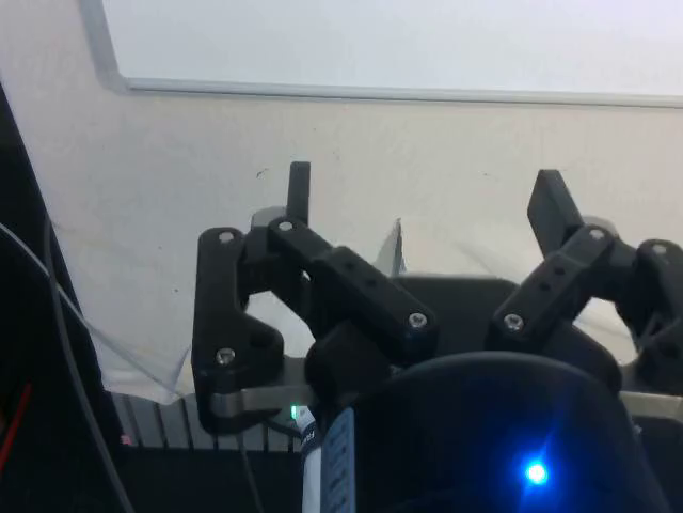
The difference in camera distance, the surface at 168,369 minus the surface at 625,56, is 340mm.
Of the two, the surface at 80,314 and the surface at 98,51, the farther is the surface at 80,314.
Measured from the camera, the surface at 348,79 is 563mm away.
